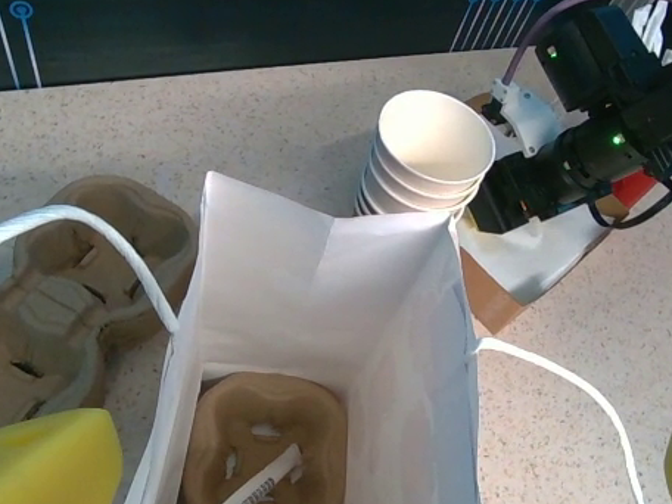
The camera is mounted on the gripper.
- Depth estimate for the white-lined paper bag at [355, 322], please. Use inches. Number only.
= 12.8
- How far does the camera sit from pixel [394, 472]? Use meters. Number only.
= 0.298
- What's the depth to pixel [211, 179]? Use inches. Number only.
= 9.2
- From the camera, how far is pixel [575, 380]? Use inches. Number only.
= 8.9
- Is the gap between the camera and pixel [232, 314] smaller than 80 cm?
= yes
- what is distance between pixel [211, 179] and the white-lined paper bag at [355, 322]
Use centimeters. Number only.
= 12.9
